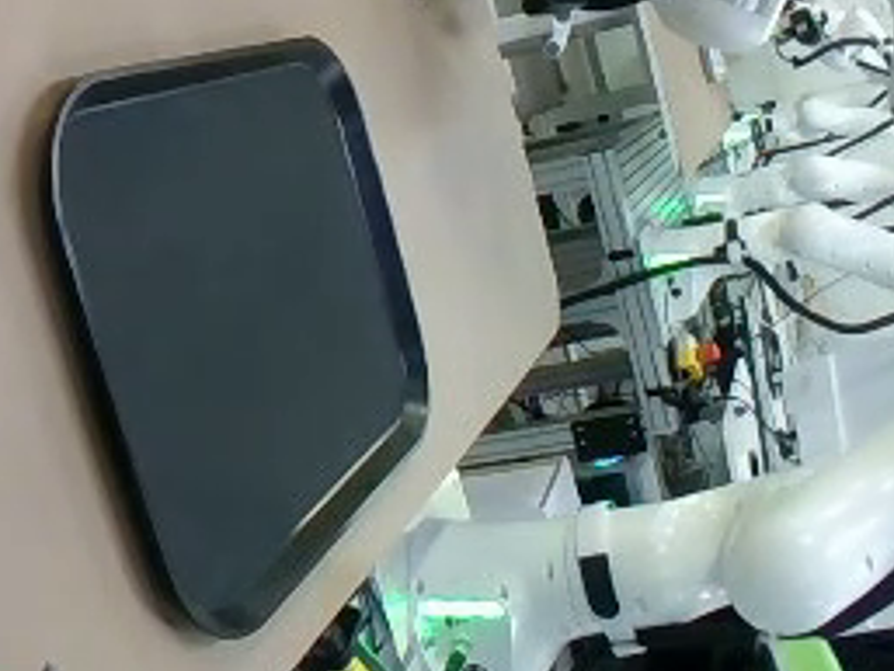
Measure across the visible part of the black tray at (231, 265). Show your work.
Actual size ≈ 26.2 cm
Opposite edges: (172, 62), (316, 556)
Size in pixels = √((316 - 172)² + (556 - 62)²) = 515 px
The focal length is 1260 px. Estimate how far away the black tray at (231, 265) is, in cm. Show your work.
Depth = focal length · actual size / size in pixels = 1260 · 26.2 / 515 = 64.1 cm
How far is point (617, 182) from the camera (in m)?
2.518
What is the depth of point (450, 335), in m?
0.911
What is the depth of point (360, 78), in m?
0.845
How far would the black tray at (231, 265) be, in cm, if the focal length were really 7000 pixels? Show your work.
Depth = focal length · actual size / size in pixels = 7000 · 26.2 / 515 = 356.1 cm
